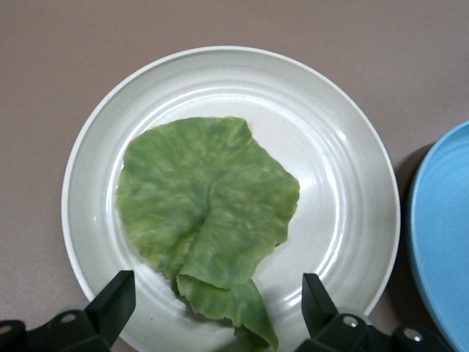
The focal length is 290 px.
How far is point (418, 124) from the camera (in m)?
0.226
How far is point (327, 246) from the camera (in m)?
0.182
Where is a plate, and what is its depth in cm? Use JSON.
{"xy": [438, 207], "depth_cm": 20.1}
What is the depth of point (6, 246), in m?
0.162
